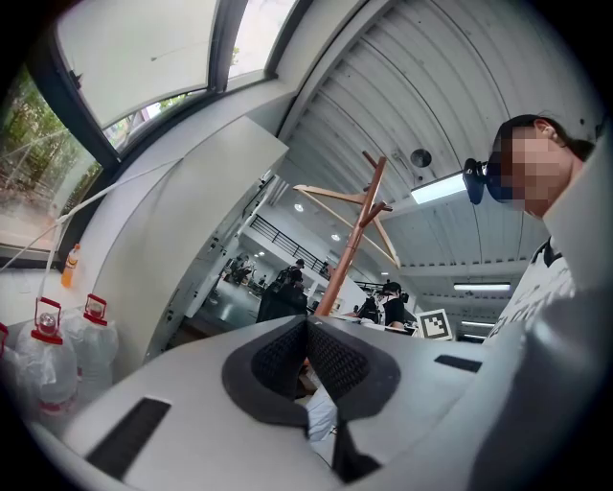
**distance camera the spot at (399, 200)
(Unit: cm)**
About 184.0 cm from the camera.

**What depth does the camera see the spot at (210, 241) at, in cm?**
Roughly 66.9 cm from the viewpoint.

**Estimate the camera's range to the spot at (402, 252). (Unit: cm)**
Estimated at 279.5 cm.

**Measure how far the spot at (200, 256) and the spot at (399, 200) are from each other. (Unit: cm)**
Roughly 236.3 cm.

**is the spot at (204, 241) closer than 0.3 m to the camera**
no

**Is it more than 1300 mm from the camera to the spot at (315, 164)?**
yes

